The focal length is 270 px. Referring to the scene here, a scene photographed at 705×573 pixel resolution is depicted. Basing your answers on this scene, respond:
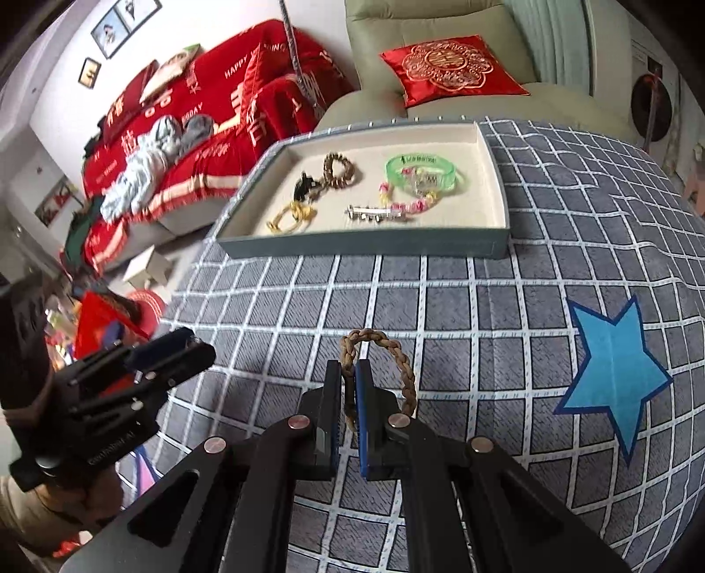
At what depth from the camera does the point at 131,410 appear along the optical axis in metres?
0.096

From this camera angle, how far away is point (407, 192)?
0.862ft

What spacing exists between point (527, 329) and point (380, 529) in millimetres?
167

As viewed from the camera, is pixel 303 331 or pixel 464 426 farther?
pixel 303 331

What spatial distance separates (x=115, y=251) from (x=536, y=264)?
83.24 inches

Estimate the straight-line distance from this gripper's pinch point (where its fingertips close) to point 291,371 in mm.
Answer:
87

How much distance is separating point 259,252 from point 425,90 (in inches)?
29.69

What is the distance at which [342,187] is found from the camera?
0.992ft

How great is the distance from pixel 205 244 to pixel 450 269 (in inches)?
12.38

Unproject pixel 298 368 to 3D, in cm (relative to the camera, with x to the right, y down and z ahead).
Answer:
(-3.6, 5.2, 20.2)

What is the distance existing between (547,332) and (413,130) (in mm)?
296

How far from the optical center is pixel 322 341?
209mm

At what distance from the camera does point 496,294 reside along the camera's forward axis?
182 millimetres

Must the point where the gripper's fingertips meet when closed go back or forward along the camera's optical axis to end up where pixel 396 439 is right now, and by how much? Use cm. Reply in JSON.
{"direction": "back", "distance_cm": 5.7}

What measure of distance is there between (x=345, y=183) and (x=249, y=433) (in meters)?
0.276

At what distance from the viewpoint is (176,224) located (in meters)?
1.200

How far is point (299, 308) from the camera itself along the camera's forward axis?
0.762 ft

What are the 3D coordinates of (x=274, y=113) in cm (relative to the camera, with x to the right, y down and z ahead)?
(-22.8, -61.0, 70.5)

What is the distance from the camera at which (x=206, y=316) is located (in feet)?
0.890

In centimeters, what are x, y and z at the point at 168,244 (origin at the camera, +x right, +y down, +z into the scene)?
(-124.7, -39.9, 159.7)

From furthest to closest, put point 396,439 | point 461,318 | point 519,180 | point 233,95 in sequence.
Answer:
point 233,95 → point 519,180 → point 461,318 → point 396,439

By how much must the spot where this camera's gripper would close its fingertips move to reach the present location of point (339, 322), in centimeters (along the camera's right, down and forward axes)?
(-0.6, -2.0, 8.4)

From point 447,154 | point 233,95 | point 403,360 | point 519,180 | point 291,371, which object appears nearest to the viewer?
point 403,360

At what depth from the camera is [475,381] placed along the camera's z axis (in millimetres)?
157

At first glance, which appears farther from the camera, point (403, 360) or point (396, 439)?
point (403, 360)

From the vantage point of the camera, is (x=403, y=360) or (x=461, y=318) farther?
(x=461, y=318)

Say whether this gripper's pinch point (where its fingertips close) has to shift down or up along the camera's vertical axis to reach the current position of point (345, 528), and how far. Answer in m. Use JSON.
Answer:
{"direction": "down", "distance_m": 0.110}
